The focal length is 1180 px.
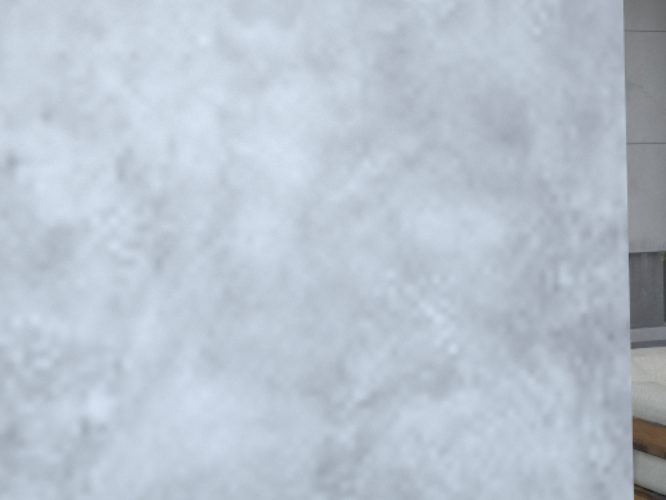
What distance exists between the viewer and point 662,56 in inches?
404

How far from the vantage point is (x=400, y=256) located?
61cm

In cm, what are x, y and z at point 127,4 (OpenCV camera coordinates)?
(-10, -12, 56)

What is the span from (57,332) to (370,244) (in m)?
0.16

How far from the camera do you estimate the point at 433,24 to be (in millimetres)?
615

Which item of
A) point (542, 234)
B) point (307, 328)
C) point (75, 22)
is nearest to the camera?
point (75, 22)

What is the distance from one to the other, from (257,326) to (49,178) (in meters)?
0.12

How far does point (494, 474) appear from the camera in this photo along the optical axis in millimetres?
635

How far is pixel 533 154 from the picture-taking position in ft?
2.09

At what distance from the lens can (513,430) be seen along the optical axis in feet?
2.09

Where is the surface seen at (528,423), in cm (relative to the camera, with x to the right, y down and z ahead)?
(11, 9, 64)

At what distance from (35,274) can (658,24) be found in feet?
33.9

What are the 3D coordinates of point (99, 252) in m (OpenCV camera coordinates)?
(-0.11, 0.00, 0.56)

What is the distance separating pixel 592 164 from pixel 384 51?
136mm

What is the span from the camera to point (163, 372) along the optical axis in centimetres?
57

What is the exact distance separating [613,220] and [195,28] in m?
0.25

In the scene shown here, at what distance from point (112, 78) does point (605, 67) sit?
0.27 metres

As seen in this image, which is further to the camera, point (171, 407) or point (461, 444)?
point (461, 444)

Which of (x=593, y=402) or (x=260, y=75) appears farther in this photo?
(x=593, y=402)

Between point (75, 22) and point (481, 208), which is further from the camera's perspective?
point (481, 208)

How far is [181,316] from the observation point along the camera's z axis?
0.57 metres

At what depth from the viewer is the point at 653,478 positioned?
4625mm

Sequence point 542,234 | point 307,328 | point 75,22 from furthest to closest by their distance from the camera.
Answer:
point 542,234, point 307,328, point 75,22
